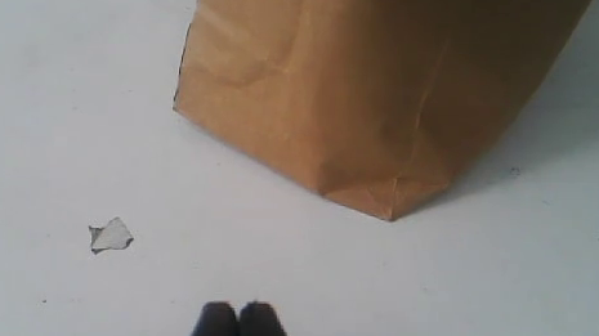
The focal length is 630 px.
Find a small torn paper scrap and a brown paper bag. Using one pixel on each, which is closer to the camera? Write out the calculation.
Small torn paper scrap: pixel (116, 237), depth: about 30.6 cm
Brown paper bag: pixel (370, 40), depth: about 27.2 cm
Comparison: 27.2 < 30.6
Closer to the camera: brown paper bag
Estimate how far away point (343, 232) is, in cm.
31.1
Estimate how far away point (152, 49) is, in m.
0.440
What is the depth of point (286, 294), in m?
0.281
